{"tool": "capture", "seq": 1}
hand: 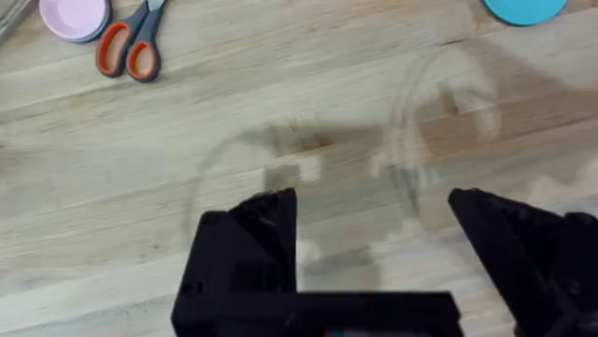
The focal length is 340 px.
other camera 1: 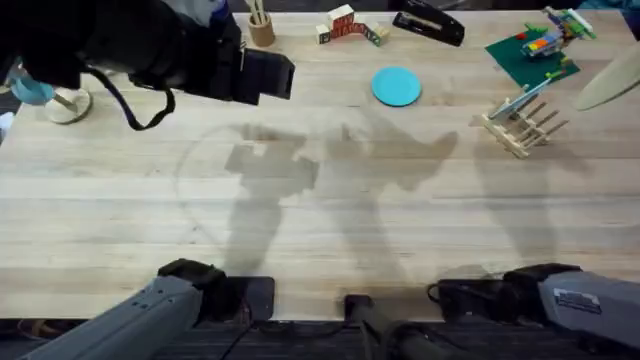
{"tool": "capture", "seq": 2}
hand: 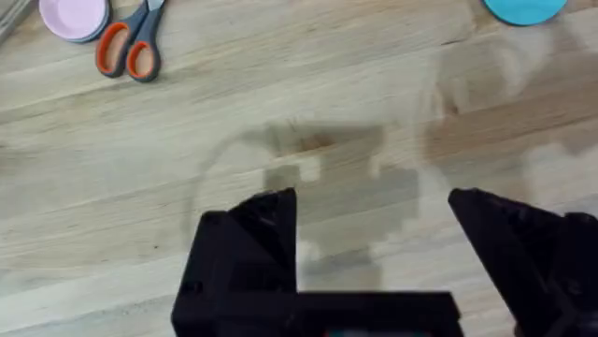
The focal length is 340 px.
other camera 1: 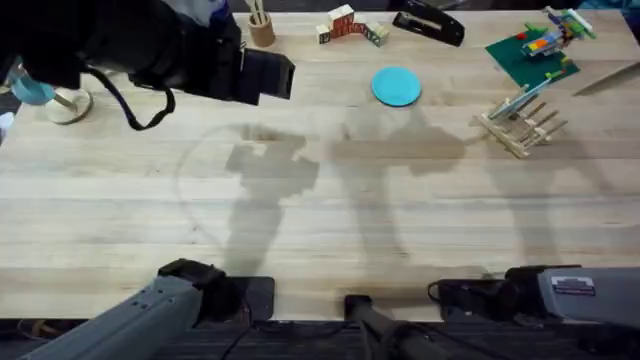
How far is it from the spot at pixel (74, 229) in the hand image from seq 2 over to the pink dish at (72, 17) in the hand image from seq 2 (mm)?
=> 266
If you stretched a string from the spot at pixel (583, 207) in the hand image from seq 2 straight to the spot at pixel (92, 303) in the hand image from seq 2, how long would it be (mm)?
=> 641
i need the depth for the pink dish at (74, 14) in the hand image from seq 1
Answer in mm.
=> 422
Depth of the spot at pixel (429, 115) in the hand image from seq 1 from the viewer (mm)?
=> 432
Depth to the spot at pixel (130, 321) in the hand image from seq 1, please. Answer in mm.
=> 440
